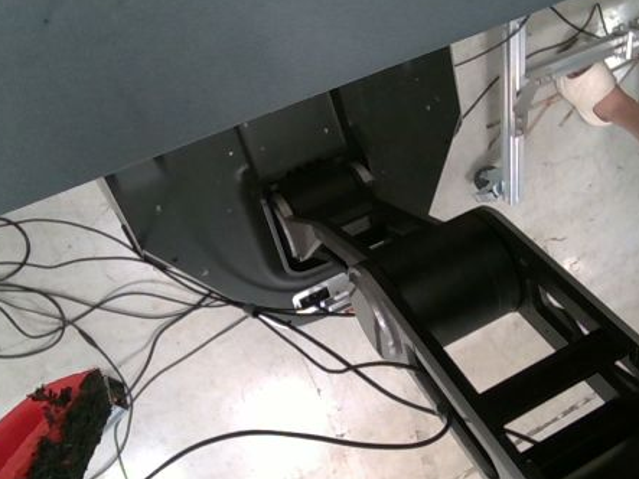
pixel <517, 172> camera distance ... 1.433m
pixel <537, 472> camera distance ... 0.406m
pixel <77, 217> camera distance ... 1.144m
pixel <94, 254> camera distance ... 1.192m
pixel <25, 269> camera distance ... 1.152m
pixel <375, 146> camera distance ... 1.001m
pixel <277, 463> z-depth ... 1.686m
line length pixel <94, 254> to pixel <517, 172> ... 1.026m
